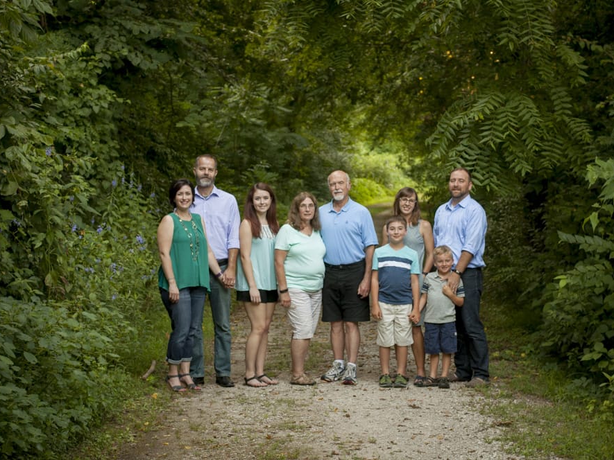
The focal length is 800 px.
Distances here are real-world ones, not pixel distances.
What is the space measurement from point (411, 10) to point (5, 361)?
460cm

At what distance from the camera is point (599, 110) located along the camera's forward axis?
8749 mm

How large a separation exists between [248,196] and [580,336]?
3.54 metres

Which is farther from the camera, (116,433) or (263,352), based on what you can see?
(263,352)

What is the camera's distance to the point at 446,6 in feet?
23.0

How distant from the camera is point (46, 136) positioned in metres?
5.92

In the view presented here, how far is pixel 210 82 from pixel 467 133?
6.45 m

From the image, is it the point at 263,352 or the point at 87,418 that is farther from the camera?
the point at 263,352

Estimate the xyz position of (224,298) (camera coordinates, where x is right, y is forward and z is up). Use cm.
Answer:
(-85, 818, -70)

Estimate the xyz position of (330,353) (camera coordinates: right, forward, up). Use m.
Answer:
(0.30, 10.15, -1.57)

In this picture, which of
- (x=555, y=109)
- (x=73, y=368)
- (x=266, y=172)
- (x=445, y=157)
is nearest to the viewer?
(x=73, y=368)

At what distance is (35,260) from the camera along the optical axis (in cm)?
646

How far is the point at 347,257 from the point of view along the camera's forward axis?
26.9 feet

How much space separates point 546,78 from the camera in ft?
25.4

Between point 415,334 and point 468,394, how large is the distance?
0.91m

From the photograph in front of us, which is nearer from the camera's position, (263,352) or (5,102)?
(5,102)

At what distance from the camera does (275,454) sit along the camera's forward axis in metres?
5.89

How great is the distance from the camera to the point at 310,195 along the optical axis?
8.23 meters

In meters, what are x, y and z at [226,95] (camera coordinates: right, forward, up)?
(-1.65, 16.41, 2.77)

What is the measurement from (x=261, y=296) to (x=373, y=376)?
5.14 feet

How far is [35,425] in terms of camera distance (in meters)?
5.22

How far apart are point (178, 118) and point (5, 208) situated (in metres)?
9.15

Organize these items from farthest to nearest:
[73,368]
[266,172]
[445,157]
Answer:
[266,172] > [445,157] > [73,368]
